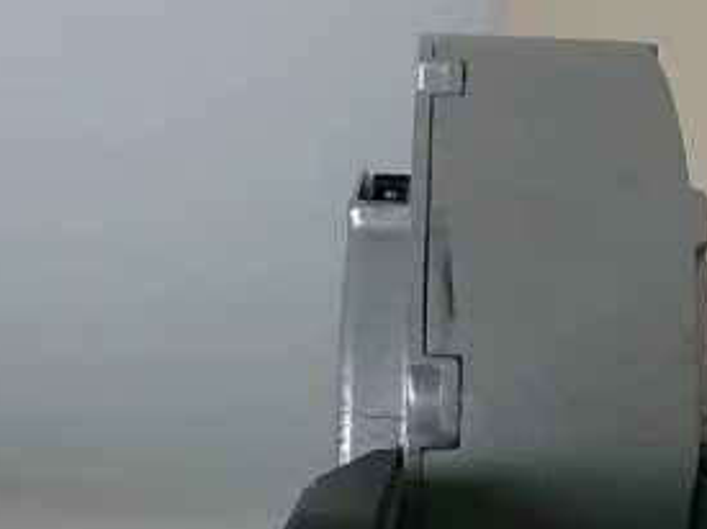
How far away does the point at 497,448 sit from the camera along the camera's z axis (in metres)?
0.09

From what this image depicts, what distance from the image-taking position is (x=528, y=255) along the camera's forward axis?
9.3cm

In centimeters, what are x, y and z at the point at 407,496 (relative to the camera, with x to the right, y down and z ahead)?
(0.5, 2.0, 8.5)

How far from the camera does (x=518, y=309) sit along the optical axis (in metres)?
0.09

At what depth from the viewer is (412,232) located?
0.317ft

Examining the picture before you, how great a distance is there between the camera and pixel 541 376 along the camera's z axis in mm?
87

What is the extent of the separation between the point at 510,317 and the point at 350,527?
26 mm

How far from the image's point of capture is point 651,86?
106mm

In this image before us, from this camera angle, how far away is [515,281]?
0.09 m

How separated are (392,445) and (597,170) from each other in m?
0.03

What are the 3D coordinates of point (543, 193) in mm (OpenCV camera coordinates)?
(18, -7, 97)

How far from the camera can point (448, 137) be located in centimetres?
10.3

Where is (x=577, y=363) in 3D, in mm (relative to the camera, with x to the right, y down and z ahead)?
(20, 9, 88)

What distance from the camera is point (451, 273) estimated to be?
93 mm
